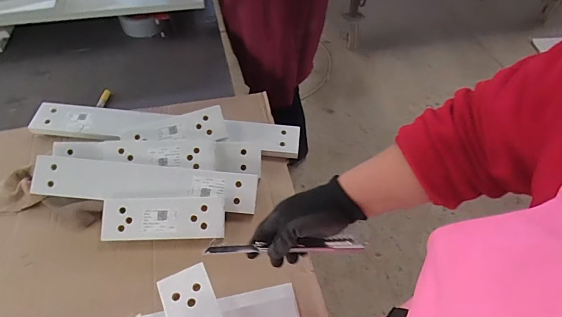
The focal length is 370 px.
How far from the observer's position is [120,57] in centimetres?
99.7

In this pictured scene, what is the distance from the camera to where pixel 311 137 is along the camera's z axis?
5.226 feet

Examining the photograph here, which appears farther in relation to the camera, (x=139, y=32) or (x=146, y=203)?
(x=139, y=32)

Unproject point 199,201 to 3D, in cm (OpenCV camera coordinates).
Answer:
(-13.8, 7.4, 63.0)

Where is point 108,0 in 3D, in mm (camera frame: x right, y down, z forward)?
(-483, -441, 1035)

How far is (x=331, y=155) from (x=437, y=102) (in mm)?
686

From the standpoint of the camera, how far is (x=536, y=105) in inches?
9.87

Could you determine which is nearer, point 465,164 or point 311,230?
point 465,164

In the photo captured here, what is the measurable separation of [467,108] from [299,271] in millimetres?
358

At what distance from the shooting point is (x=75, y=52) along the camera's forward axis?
965 mm

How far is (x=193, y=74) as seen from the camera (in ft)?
3.406

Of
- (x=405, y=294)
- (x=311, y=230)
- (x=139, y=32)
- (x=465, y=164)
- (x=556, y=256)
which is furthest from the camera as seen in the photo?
(x=405, y=294)

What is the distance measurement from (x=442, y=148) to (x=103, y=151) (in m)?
0.569

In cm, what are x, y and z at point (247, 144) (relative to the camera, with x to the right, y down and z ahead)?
(-6.6, -2.7, 72.3)

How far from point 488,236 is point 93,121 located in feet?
2.447

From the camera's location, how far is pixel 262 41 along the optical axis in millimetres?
974

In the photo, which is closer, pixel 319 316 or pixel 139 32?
pixel 319 316

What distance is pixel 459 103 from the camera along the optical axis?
387mm

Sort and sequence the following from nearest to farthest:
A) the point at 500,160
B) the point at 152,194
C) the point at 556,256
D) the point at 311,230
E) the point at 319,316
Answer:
1. the point at 556,256
2. the point at 500,160
3. the point at 311,230
4. the point at 319,316
5. the point at 152,194

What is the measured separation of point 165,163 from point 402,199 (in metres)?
0.434

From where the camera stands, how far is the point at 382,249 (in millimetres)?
1339

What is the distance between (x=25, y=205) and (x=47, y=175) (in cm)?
6.8

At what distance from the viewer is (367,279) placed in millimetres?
1295
